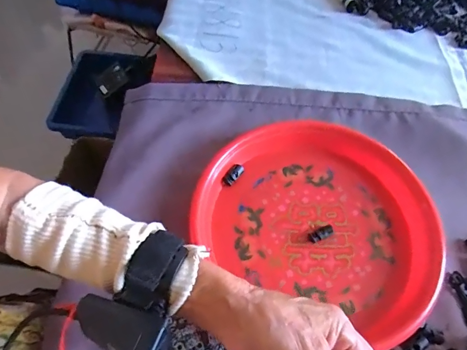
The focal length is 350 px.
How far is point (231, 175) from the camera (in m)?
0.413
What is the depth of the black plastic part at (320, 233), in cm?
38.0
